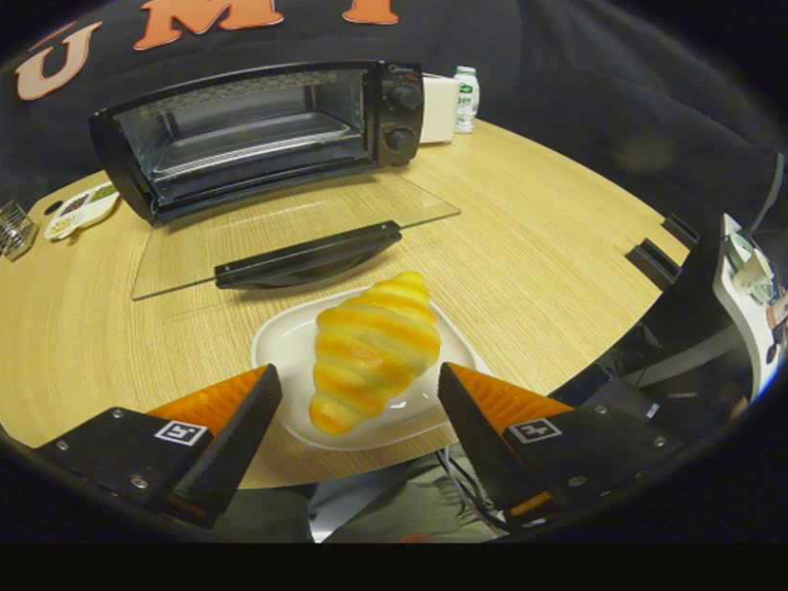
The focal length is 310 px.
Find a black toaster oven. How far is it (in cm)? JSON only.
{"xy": [262, 134], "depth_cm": 38.1}
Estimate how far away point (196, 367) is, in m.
0.207
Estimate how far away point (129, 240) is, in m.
0.316
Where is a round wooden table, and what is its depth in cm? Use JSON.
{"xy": [552, 235], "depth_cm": 31.0}
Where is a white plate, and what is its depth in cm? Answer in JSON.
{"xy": [286, 352], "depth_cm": 21.3}
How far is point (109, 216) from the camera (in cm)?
36.3
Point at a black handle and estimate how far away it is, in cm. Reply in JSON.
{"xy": [310, 258], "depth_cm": 23.2}
